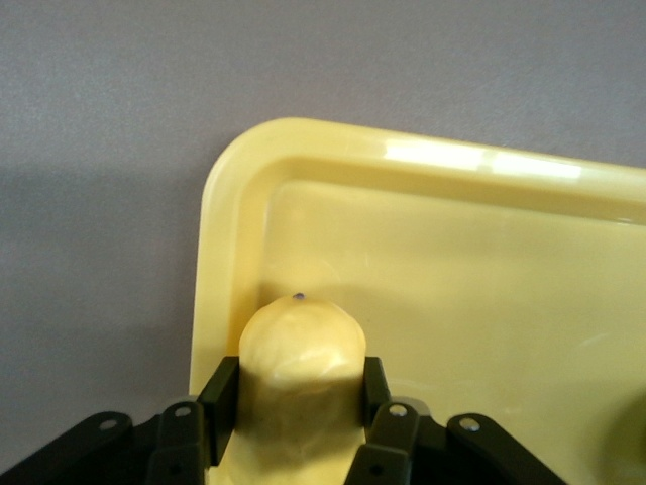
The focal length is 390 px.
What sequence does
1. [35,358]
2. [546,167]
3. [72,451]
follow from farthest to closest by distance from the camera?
[35,358] → [546,167] → [72,451]

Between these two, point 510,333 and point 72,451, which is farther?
point 510,333

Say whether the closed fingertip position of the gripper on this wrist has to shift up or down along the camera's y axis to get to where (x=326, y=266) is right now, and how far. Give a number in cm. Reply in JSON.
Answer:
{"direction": "up", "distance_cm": 5.3}

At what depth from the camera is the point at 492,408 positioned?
0.210 metres

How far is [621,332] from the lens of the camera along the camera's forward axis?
20.6 centimetres

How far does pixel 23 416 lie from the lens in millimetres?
200

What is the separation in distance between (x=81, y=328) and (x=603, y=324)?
10.56 inches

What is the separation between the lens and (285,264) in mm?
192

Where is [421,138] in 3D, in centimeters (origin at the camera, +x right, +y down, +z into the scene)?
(4.0, -4.5, 16.4)

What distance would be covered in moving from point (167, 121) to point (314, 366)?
0.418 feet

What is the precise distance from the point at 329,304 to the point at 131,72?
0.444 feet

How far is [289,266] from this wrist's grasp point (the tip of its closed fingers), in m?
0.060

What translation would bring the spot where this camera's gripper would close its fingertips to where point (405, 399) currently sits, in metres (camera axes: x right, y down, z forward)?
(0.050, 0.015, 0.033)

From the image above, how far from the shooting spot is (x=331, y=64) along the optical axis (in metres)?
0.177

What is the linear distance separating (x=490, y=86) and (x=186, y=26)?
0.462 ft

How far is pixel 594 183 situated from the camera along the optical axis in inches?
6.64

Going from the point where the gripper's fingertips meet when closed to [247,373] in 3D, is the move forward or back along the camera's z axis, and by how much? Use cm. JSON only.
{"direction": "back", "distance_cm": 2.3}

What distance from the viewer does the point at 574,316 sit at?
20.3 cm

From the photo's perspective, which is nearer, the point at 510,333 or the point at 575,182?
the point at 575,182

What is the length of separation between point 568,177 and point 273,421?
157 millimetres

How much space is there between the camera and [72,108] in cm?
17.5

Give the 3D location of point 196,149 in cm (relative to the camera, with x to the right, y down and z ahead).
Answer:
(-6.0, -4.5, 18.1)

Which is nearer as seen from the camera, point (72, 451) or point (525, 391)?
point (72, 451)

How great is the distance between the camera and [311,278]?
0.193 m

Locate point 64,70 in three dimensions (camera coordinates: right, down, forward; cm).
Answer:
(-11.6, -7.8, 17.2)

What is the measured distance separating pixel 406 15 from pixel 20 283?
0.221 meters

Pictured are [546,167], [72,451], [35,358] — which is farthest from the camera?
[35,358]
